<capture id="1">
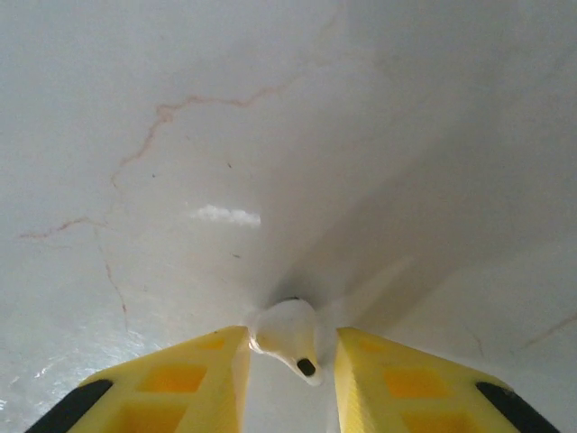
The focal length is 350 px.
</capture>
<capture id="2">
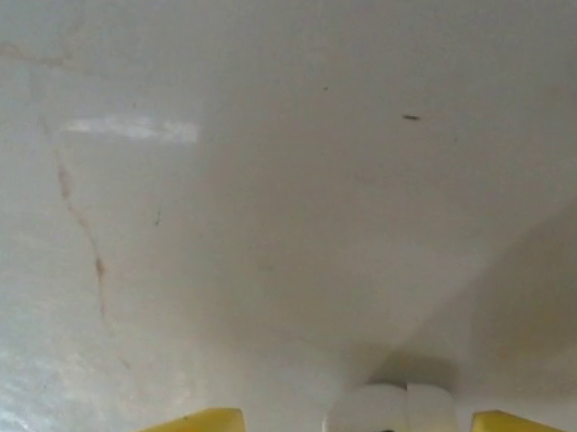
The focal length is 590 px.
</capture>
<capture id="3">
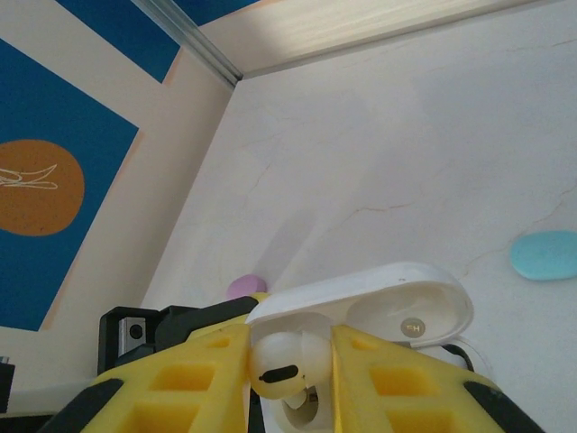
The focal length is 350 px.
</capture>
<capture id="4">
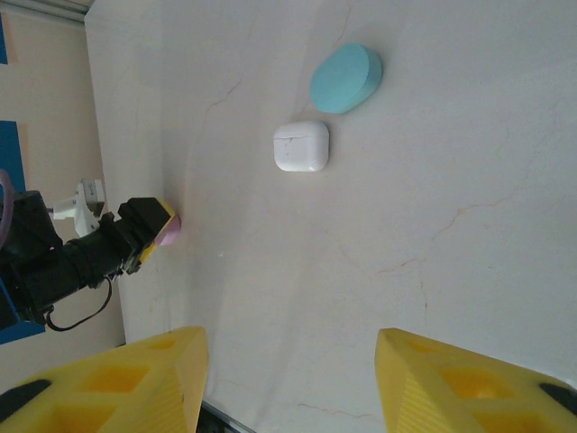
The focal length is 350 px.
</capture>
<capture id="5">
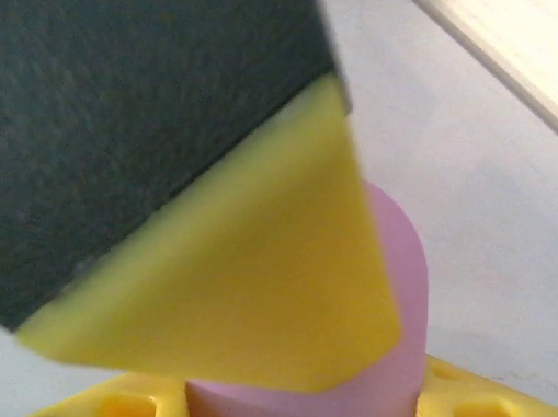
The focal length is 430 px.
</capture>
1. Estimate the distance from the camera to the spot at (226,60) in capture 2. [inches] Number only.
2.8
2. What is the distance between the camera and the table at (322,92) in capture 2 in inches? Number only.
2.8
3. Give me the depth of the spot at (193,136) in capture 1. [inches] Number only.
3.3
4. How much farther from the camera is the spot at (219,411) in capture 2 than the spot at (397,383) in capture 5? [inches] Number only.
0.8
